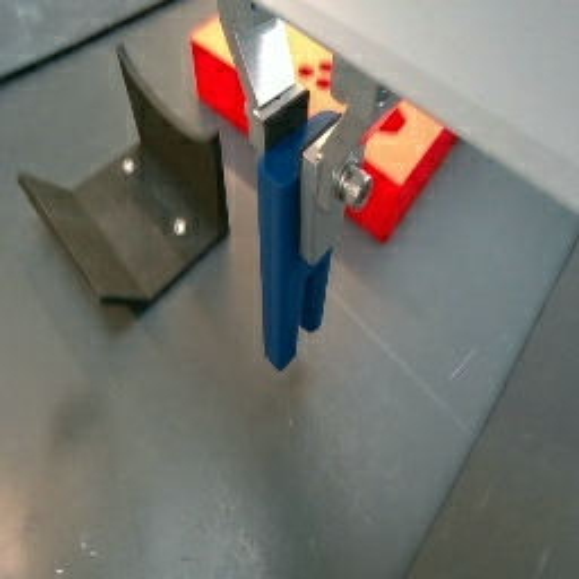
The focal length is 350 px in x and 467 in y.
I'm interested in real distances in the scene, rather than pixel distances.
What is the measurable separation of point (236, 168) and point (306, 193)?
21.6 cm

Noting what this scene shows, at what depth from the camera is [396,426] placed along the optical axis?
0.225 metres

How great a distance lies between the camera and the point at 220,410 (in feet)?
0.746

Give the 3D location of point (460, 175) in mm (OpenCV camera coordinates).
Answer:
(167, -81, 330)

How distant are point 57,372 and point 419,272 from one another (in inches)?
10.58

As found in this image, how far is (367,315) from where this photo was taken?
26.1 cm

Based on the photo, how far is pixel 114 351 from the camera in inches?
9.58

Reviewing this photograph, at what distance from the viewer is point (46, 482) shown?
0.206 m

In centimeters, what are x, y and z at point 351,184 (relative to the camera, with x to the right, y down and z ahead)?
(2.2, -2.5, 11.1)

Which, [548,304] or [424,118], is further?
[424,118]

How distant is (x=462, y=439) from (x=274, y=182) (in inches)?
7.19

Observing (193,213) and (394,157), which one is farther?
(193,213)

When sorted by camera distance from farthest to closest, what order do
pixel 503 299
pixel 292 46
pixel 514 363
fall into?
pixel 292 46 → pixel 503 299 → pixel 514 363

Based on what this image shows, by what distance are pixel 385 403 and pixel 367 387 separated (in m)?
0.014

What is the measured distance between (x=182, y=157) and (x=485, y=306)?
24.9 cm

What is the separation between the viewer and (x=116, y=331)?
251 millimetres

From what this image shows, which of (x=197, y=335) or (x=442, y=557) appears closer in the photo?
(x=442, y=557)

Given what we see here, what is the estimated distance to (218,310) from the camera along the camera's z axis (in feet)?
0.851

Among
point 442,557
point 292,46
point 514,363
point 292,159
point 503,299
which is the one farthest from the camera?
point 292,46

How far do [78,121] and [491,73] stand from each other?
1.289 feet

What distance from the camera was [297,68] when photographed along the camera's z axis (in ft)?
1.017

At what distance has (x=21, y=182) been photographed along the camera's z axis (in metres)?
0.263

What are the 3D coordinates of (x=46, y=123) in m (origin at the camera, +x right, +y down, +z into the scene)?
(-0.237, -0.125, 0.350)
